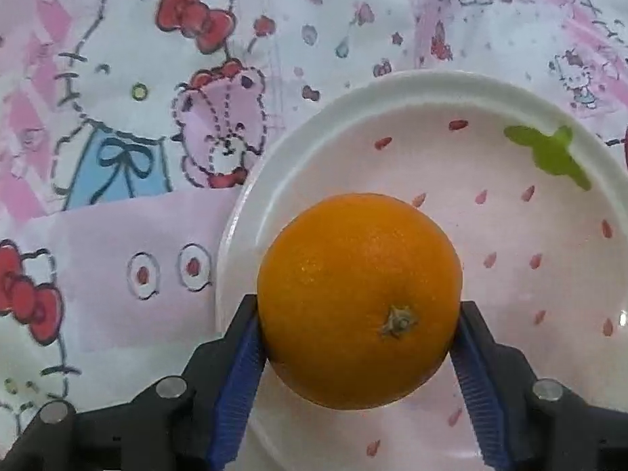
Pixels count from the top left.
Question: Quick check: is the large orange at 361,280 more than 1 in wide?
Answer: Yes.

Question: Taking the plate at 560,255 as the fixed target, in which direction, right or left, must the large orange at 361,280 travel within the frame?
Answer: Right.

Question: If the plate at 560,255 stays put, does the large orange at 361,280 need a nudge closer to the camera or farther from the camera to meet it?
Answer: Farther.

